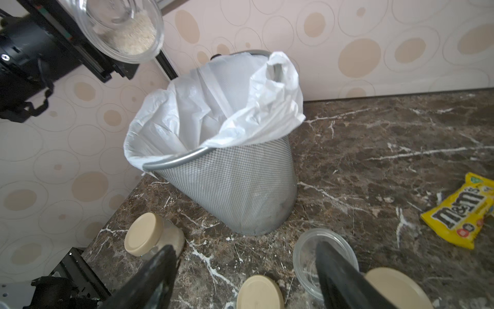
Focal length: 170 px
Which way, left or right, should the view swing so the shot moves off the jar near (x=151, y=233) and onto the beige lid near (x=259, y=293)?
A) left
B) right
B)
If a robot asked for the item further right, in the camera's view, chose wrongly, which did it take, the jar or the beige lid?
A) the beige lid
B) the jar
B)
